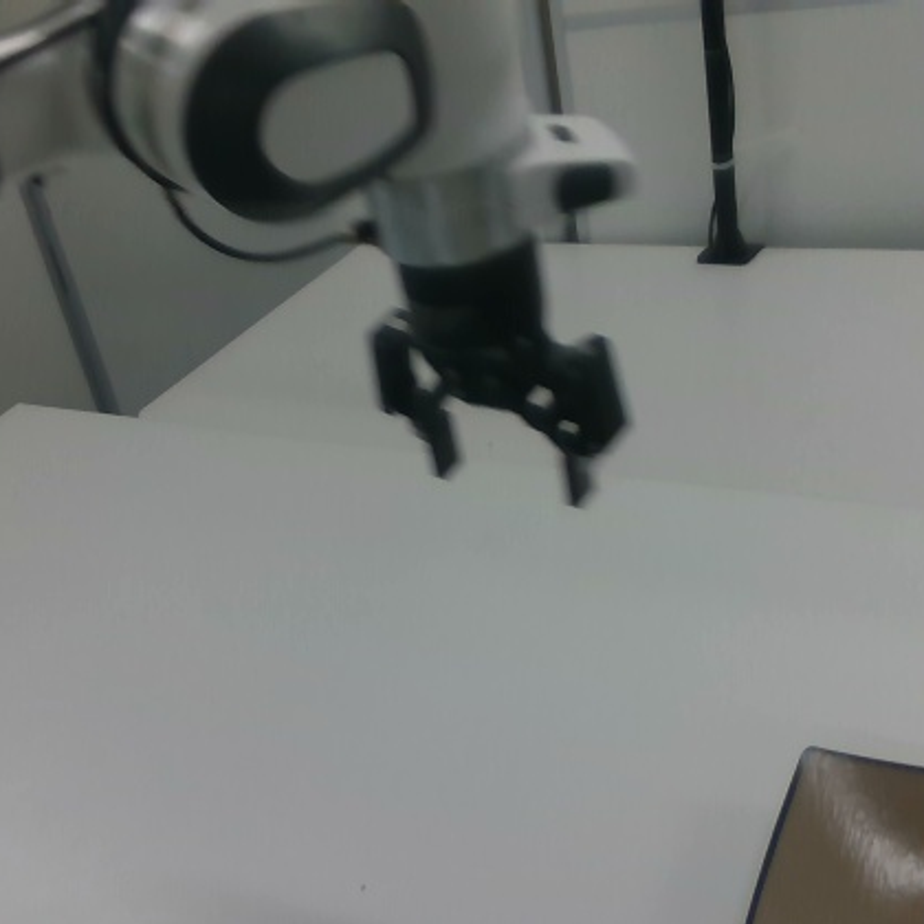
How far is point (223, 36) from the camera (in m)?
0.529
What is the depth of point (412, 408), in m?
0.777
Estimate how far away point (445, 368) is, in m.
0.721
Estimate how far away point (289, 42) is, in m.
0.531
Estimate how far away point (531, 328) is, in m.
0.687
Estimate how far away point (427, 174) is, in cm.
61.4
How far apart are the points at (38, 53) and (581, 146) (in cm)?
25.4
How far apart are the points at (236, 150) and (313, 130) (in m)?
0.033
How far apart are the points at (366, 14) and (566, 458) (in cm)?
27.0
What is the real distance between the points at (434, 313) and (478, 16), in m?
0.148
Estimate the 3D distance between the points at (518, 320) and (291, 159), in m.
0.170
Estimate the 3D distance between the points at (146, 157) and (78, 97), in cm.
5.2
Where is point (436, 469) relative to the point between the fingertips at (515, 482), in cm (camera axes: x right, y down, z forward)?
-4.7, -0.8, 1.3
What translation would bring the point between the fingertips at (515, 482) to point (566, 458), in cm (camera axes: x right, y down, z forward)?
2.5, -1.1, -5.2
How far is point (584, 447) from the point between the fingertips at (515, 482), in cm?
7.1
